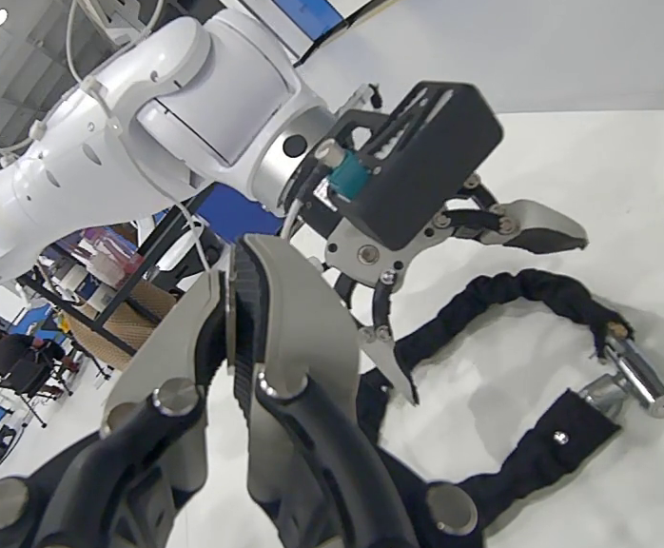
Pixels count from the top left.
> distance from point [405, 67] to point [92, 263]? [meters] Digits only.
2.85
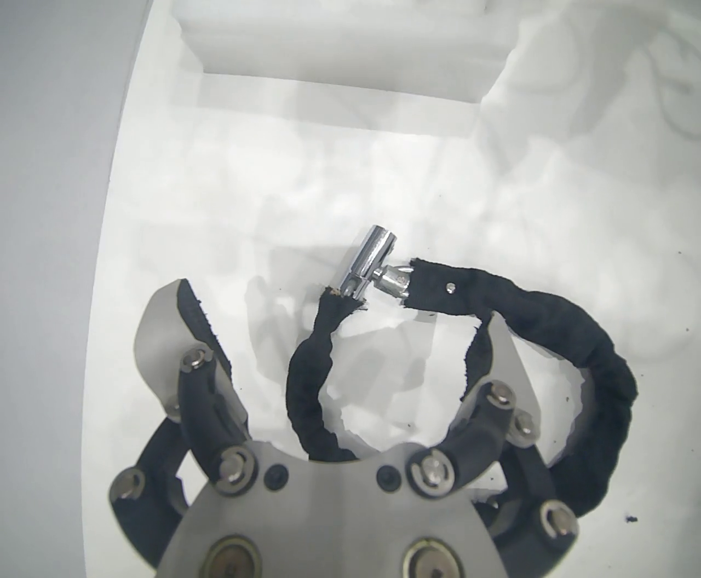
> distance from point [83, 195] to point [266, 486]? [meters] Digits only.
0.25
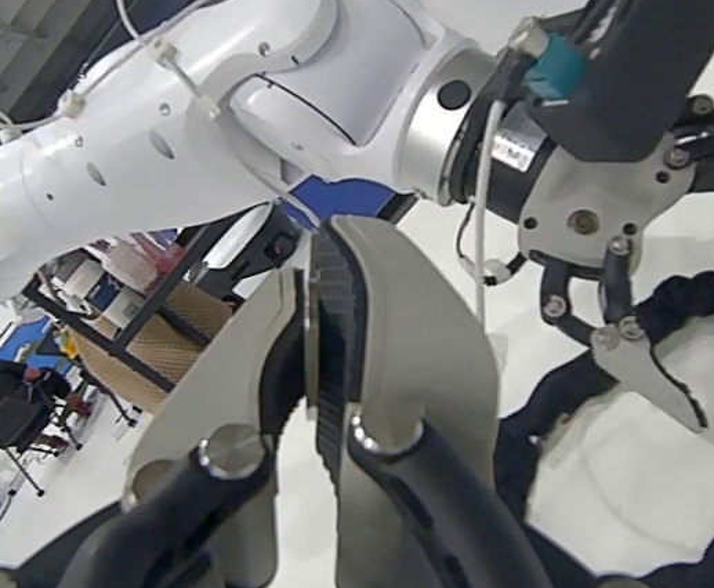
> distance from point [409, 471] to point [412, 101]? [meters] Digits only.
0.24
